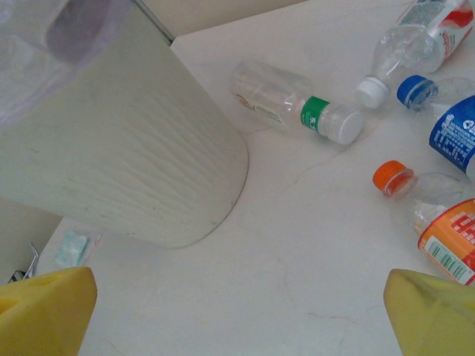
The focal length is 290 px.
Question: To bring the red-and-white-labelled bottle at [427, 30] horizontally closer to the green-labelled bottle at [297, 104], is moving it leftward in the image the wrong way?
Answer: No

Question: Which half, bottom or top, does the red-and-white-labelled bottle at [427, 30] occupy after the frame is given a three-quarter turn clockwise?
Answer: Top

Question: If this shot were displayed mirrored, like a selfie preview, is the green-labelled bottle at [297, 104] on the left or right of the orange-capped bottle at [438, 219]?
Answer: Right

Question: If this scene were split into depth-ordered layers for compositing, would the layer for the orange-capped bottle at [438, 219] sit below the layer for the green-labelled bottle at [297, 104]?
Answer: No

Question: Turn the image a quarter turn anticlockwise: which of the orange-capped bottle at [438, 219] or the blue-capped bottle at [445, 122] is then nearer the right-hand edge?
Answer: The orange-capped bottle

